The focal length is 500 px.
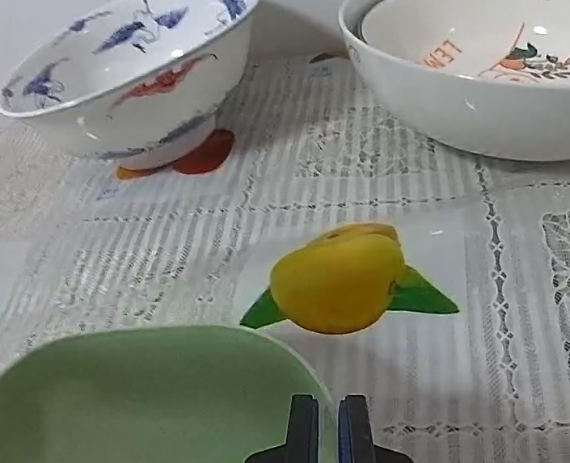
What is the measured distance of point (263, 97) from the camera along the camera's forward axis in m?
0.35

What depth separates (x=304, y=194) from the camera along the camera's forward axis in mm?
260

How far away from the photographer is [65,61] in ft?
1.11

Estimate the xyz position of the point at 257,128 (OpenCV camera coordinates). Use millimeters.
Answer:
(-18, -67, 320)

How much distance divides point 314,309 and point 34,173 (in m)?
0.27

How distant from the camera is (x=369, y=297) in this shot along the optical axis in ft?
0.66

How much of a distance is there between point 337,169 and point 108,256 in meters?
0.13

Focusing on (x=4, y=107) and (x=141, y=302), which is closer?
(x=141, y=302)

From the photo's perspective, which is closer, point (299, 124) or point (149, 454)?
point (149, 454)

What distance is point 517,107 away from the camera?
18.8 cm

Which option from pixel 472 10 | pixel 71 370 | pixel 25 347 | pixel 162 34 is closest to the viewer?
pixel 71 370

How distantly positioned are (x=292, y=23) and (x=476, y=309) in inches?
10.95

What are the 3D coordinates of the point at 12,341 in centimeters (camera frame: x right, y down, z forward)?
(-14.8, 5.5, 23.5)

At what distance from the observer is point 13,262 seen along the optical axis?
28.3 centimetres

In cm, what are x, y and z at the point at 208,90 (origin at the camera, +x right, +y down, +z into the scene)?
(-4.3, -7.9, 26.8)

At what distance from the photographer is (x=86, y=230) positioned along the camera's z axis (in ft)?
0.93

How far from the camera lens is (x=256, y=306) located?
0.21 m

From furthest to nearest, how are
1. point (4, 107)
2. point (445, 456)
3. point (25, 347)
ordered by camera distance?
point (4, 107), point (25, 347), point (445, 456)

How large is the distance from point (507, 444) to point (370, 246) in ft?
0.33

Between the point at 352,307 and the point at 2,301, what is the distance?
20.5cm

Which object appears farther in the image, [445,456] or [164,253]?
[164,253]

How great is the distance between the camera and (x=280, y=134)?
0.31 meters

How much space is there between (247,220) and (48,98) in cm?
19.0
